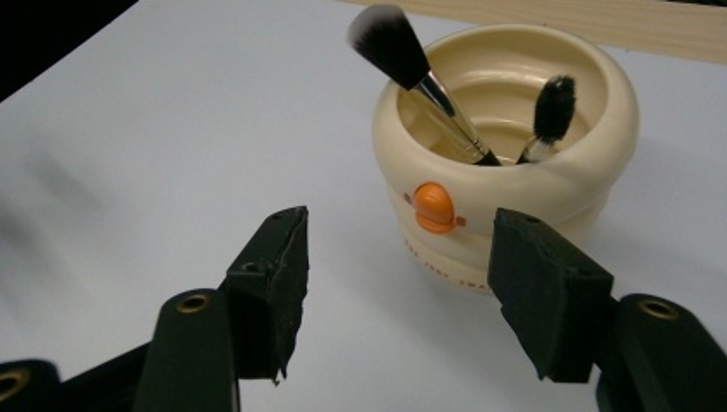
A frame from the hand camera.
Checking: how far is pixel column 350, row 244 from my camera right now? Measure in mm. 233
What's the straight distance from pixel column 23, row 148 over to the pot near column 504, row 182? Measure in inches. 19.5
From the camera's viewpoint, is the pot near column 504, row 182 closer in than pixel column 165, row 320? Nope.
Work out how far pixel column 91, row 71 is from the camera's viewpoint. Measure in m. 0.448
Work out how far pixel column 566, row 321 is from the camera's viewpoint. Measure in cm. 7.0
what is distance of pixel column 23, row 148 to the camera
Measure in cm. 39.7
